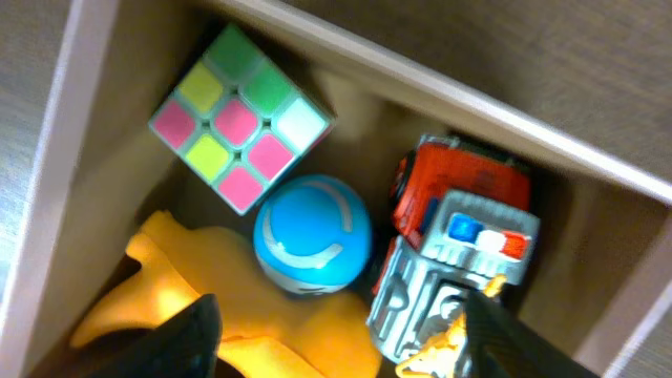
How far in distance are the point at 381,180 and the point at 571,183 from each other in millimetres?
91

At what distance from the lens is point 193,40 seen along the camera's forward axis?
150 millimetres

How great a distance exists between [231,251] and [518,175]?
138 millimetres

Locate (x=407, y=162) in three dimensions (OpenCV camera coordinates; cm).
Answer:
(3.6, -1.2, 16.5)

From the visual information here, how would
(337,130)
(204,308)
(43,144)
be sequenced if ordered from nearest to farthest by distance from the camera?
(204,308) → (43,144) → (337,130)

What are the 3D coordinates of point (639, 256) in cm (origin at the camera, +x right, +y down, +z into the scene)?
(9.5, 2.1, 10.4)

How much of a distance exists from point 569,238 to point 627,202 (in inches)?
1.06

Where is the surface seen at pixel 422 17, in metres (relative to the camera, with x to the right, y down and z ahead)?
(0.048, -0.091, 0.182)

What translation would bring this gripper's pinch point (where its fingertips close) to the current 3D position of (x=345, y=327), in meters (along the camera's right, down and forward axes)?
(0.007, 0.034, 0.072)

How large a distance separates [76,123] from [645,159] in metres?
0.266

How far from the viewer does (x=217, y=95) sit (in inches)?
5.43

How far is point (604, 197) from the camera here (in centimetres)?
12.6

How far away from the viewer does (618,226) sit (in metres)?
0.115

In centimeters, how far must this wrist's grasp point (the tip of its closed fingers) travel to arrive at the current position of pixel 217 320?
3.2

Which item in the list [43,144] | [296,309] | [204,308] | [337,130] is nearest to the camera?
[204,308]

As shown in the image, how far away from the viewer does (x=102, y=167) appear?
13.0 cm

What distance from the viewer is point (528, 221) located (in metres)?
0.127

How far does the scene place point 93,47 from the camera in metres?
0.104

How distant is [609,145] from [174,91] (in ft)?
0.732

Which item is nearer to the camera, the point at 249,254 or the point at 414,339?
the point at 414,339

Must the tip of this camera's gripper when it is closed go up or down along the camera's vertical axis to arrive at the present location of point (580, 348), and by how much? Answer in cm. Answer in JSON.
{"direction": "down", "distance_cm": 1.8}

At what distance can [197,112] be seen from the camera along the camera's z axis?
14.0 cm

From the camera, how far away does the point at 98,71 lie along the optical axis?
0.108 m

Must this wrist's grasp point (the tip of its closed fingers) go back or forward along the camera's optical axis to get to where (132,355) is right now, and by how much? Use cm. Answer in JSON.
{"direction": "back", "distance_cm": 3.1}

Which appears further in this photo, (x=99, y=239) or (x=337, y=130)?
(x=337, y=130)

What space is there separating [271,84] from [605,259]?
137 mm
